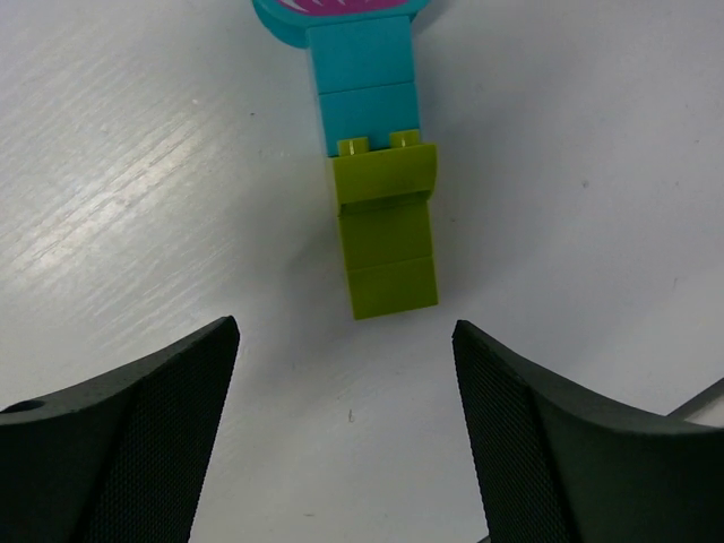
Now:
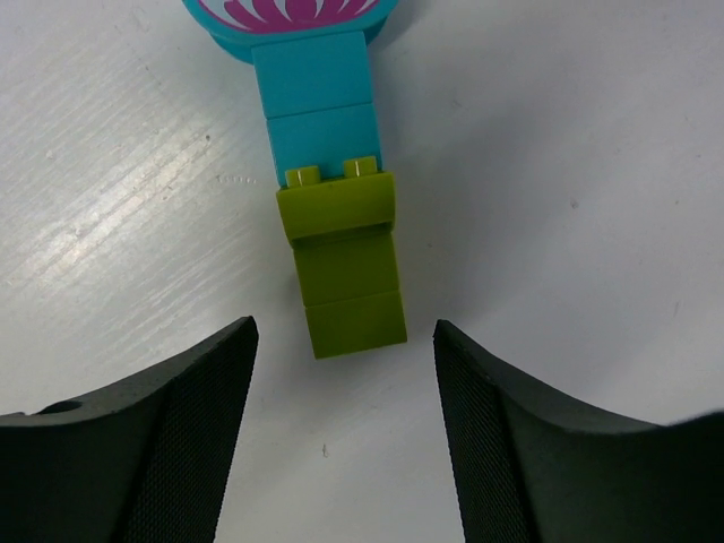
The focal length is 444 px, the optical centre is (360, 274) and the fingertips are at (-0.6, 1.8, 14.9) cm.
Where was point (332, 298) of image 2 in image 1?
[371, 263]
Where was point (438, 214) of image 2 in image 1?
[462, 189]
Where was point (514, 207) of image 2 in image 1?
[529, 185]
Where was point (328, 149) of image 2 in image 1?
[374, 123]
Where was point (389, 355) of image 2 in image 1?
[421, 319]
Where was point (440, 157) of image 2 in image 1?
[465, 136]
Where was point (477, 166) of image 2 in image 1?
[498, 146]
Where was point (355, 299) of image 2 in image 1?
[395, 261]
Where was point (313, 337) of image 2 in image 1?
[354, 299]
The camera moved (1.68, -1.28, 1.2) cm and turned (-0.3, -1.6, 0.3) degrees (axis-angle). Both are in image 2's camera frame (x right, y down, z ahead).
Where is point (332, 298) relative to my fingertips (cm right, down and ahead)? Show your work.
In image 1: (371, 263)
Lens distortion: small
Without the rotation = (371, 263) rotated by (0.3, 1.6, -0.3) degrees = (383, 261)
Disparity in x = 383 − 332 = 51 px
Pixels from centre = 383 − 360 = 23 px
Depth = (focal length × move right − pixels from centre × move ahead) ÷ disparity = (444 × 1.68 − 23 × 1.2) ÷ 51 = (745.92 − 27.6) ÷ 51 = 718.32 ÷ 51 = 14.1 cm
Right of the camera = (x − centre x) × depth ÷ focal length = (332 − 360) × 14.1 ÷ 444 = -0.9 cm
Down from the camera = (y − centre y) × depth ÷ focal length = (298 − 274) × 14.1 ÷ 444 = 0.8 cm
From the fingertips = (right, down, depth) − fingertips = (-0.9, 0.8, 14.1) − (-0.6, 1.8, 14.9) = (-0.3, -1.0, -0.8) cm
Between the fingers? maybe
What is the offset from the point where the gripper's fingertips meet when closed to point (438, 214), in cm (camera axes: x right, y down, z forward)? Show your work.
In image 1: (462, 189)
Lens distortion: small
Without the rotation = (462, 189) rotated by (0.3, 1.6, -0.3) degrees = (475, 185)
Disparity in x = 475 − 438 = 37 px
Pixels from centre = 475 − 360 = 115 px
Depth = (focal length × move right − pixels from centre × move ahead) ÷ disparity = (444 × 1.68 − 115 × 1.2) ÷ 37 = (745.92 − 138) ÷ 37 = 607.92 ÷ 37 = 16.4 cm
Right of the camera = (x − centre x) × depth ÷ focal length = (438 − 360) × 16.4 ÷ 444 = 2.9 cm
Down from the camera = (y − centre y) × depth ÷ focal length = (214 − 274) × 16.4 ÷ 444 = -2.2 cm
From the fingertips = (right, down, depth) − fingertips = (2.9, -2.2, 16.4) − (-0.6, 1.8, 14.9) = (3.5, -4.0, 1.5) cm
Between the fingers? no
